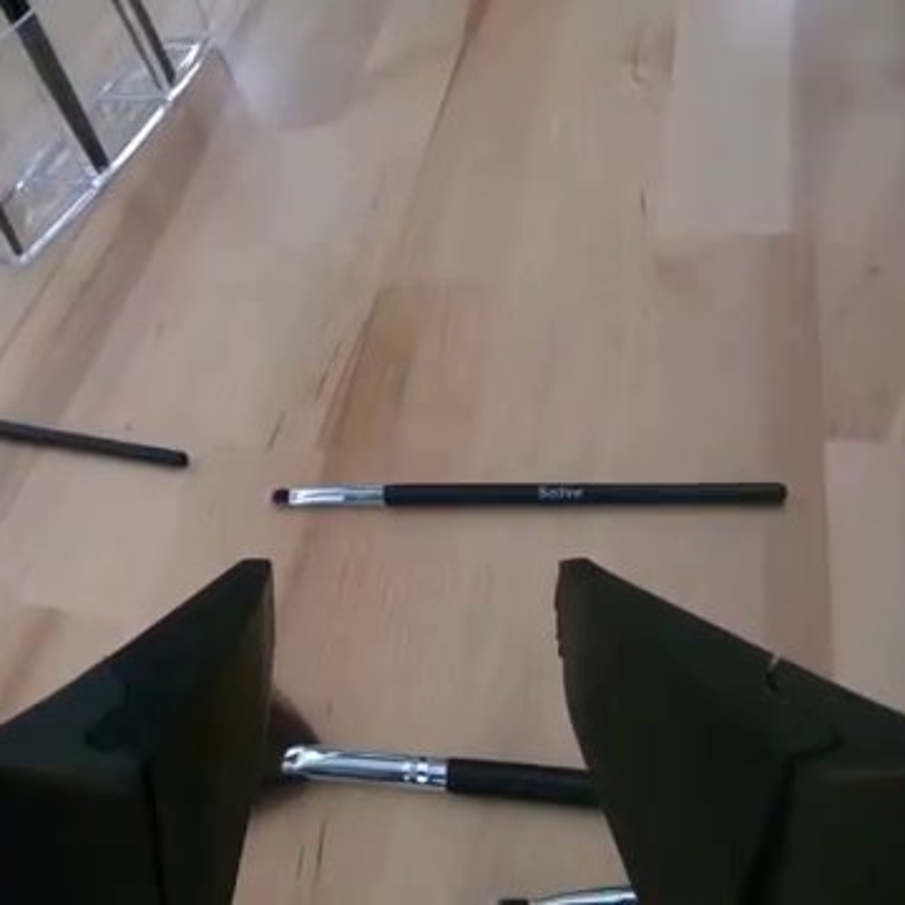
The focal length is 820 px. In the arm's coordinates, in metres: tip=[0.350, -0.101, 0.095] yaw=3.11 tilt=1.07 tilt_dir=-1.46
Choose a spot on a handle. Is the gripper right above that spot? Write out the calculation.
Handle: at (478, 778)
Where the gripper would land: (497, 825)
Offset right in the image ≈ -0.003 m
Offset up in the image ≈ 0.010 m
Image right, in the arm's axes = (cos(yaw), sin(yaw)) = (cos(3.11), sin(3.11)) = (-1.000, 0.032)
Image up, in the arm's axes = (-sin(yaw), cos(yaw)) = (-0.032, -1.000)
Move = offset right × image right + offset up × image up = -0.003 × (-1.000, 0.032) + 0.010 × (-0.032, -1.000) = (0.003, -0.010) m
Goal = tip + move = (0.350, -0.101) + (0.003, -0.010) = (0.353, -0.111) m
Distance to move = √(0.003² + (-0.010)²) = 0.010 m
Lined up (within 0.02 m)? 0.010 < 0.02, so yes
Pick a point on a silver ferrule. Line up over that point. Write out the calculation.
Silver ferrule: at (312, 762)
Where the gripper would land: (497, 825)
Offset right in the image ≈ -0.045 m
Offset up in the image ≈ 0.018 m
Image right, in the arm's axes = (cos(yaw), sin(yaw)) = (cos(3.11), sin(3.11)) = (-1.000, 0.032)
Image up, in the arm's axes = (-sin(yaw), cos(yaw)) = (-0.032, -1.000)
Move = offset right × image right + offset up × image up = -0.045 × (-1.000, 0.032) + 0.018 × (-0.032, -1.000) = (0.044, -0.019) m
Goal = tip + move = (0.350, -0.101) + (0.044, -0.019) = (0.394, -0.120) m
Distance to move = √(0.044² + (-0.019)²) = 0.048 m
Lined up before the move (within 0.02 m)? 0.048 ≥ 0.02, so no
